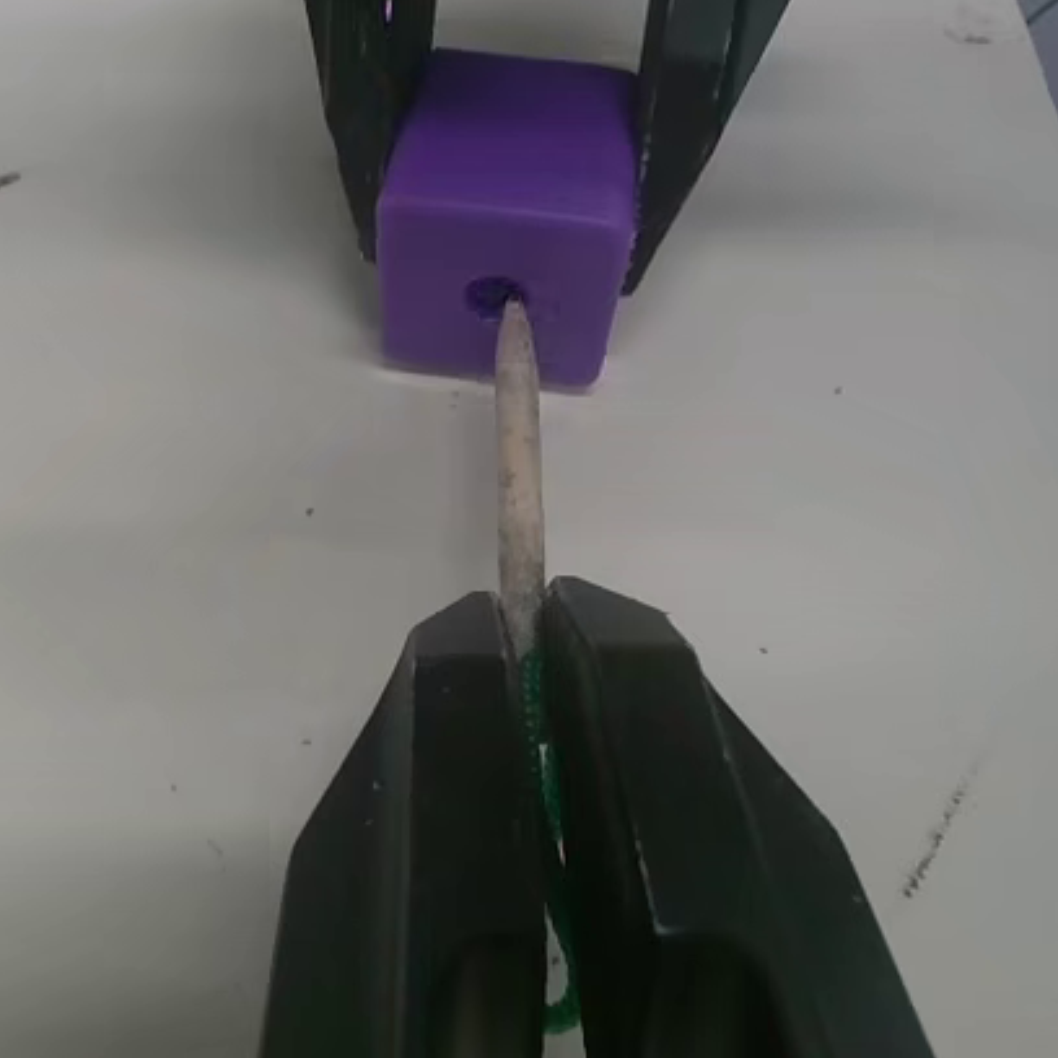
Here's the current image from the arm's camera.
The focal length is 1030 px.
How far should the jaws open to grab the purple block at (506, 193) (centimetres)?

Approximately 2.8 cm.

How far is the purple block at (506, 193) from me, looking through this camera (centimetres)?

Approximately 11.2 cm.

